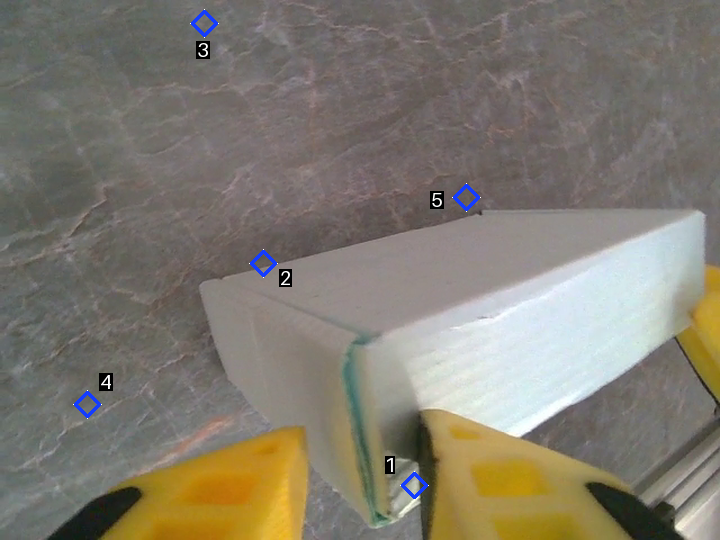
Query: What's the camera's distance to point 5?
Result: around 23.3 centimetres
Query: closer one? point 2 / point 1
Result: point 1
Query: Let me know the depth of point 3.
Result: around 15.2 centimetres
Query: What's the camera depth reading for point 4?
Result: around 14.8 centimetres
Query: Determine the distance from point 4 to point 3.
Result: around 13.7 centimetres
